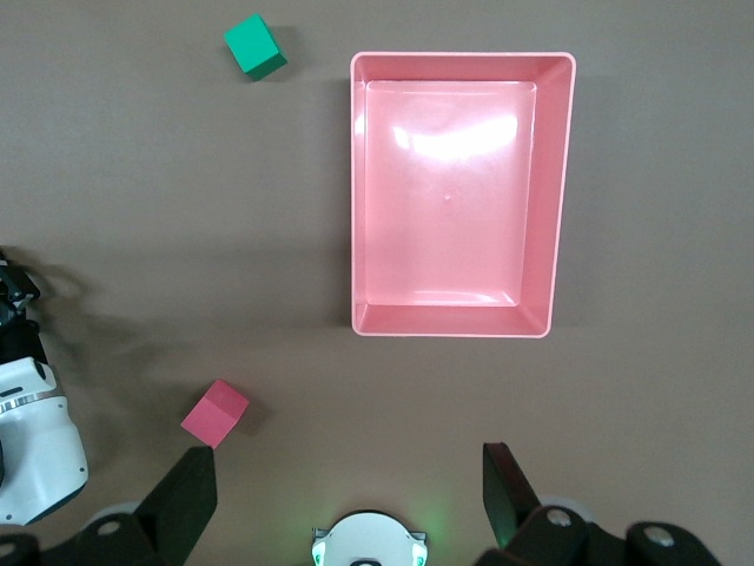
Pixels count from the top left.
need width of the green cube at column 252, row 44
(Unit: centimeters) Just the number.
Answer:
5.1
